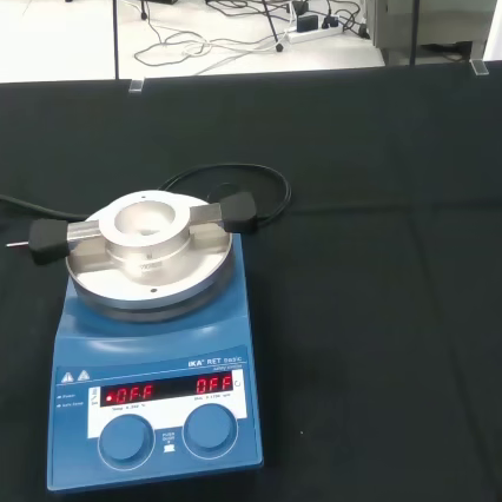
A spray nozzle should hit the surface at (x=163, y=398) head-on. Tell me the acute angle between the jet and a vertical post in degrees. 14
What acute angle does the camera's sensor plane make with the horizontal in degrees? 49
